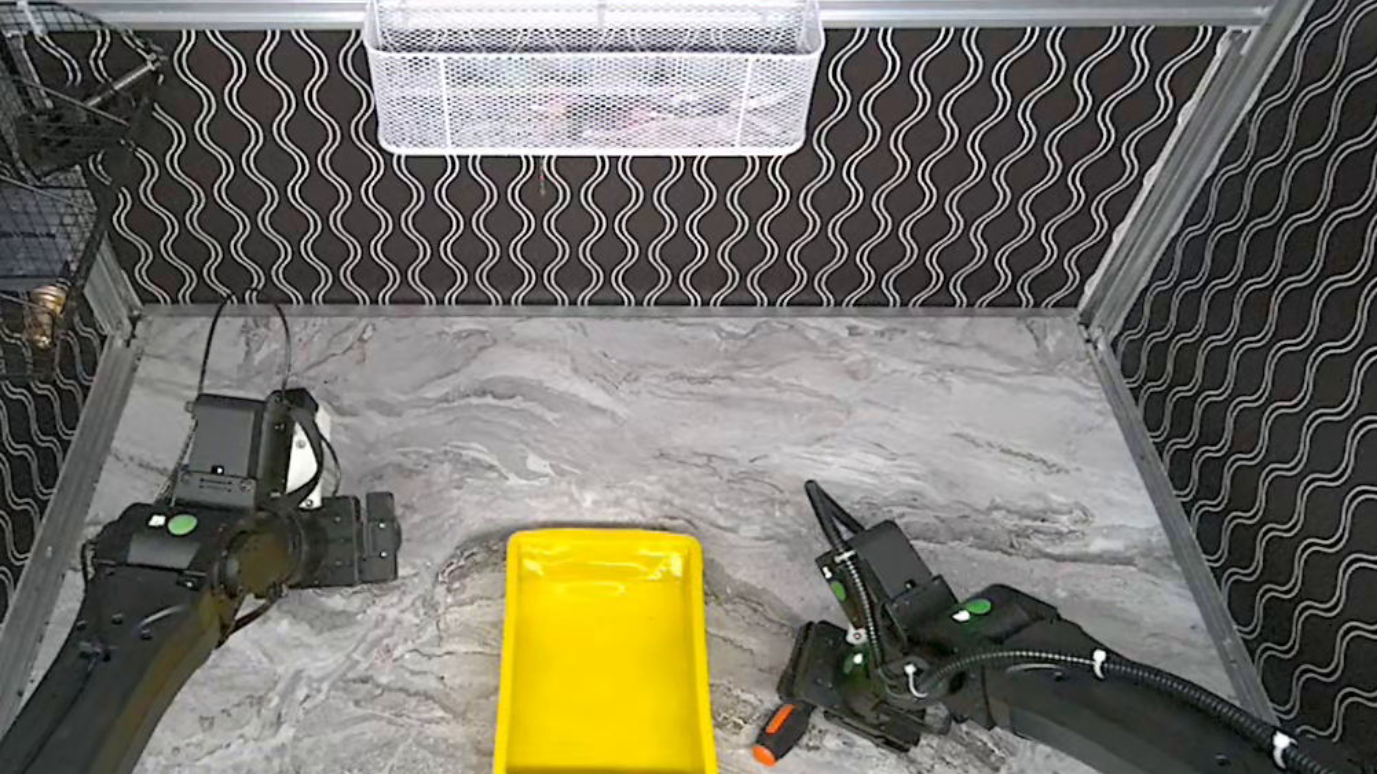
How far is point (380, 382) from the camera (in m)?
1.167
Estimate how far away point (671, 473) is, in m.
1.088
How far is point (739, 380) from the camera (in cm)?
116.8
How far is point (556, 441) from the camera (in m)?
1.114
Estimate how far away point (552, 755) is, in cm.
88.9
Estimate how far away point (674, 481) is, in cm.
107.8
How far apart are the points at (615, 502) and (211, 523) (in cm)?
54.7
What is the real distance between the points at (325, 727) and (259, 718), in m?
0.061
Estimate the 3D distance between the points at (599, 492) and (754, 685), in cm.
25.1
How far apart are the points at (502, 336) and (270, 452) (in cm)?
58.3
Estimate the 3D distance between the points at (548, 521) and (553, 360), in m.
0.220
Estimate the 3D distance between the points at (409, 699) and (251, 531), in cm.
37.8
